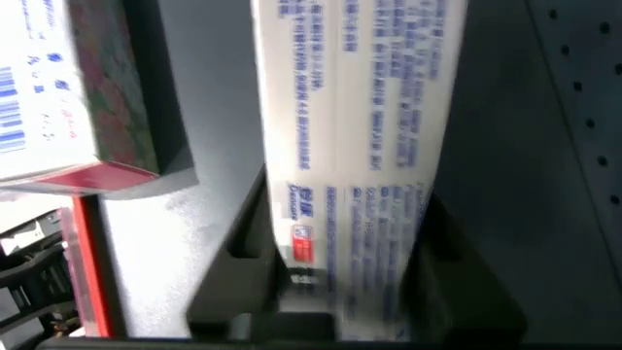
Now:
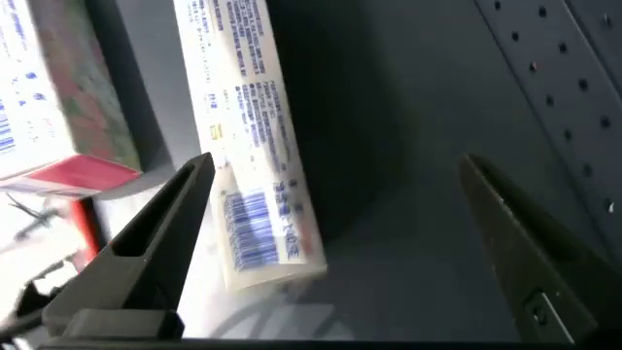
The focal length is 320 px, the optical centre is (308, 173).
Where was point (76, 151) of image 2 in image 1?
[98, 157]
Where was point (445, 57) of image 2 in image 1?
[502, 97]
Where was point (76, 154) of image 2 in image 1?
[97, 160]
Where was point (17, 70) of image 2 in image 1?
[39, 49]
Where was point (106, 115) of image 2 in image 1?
[129, 107]
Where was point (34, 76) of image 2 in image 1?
[58, 58]
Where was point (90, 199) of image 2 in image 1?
[95, 197]
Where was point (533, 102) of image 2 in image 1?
[585, 160]
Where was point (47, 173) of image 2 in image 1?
[60, 178]
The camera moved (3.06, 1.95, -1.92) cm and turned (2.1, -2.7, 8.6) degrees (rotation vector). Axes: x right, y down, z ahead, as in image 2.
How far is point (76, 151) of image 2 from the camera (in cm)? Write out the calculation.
Same point in image 1: (98, 157)
Lens distortion: small
Corrected for the turn = (98, 157) rotated by (-2.1, 2.7, -8.6) degrees = (120, 199)
Parallax in y = 199 - 151 = 48 px
Pixels from centre = 199 - 173 = 26 px
Depth = (focal length * move down - pixels from centre * move ahead) / parallax = (320 * 1.95 - 26 * (-1.92)) / 48 = (624 - (-49.92)) / 48 = 673.92 / 48 = 14.0 cm
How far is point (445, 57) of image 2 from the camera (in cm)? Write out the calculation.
Same point in image 1: (502, 97)
Lens distortion: small
Corrected for the turn = (502, 97) rotated by (-2.1, 2.7, -8.6) degrees = (508, 77)
Parallax in x = 508 - 445 = 63 px
Pixels from centre = 508 - 308 = 200 px
Depth = (focal length * move right - pixels from centre * move ahead) / parallax = (320 * 3.06 - 200 * (-1.92)) / 63 = (979.2 - (-384)) / 63 = 1363.2 / 63 = 21.6 cm
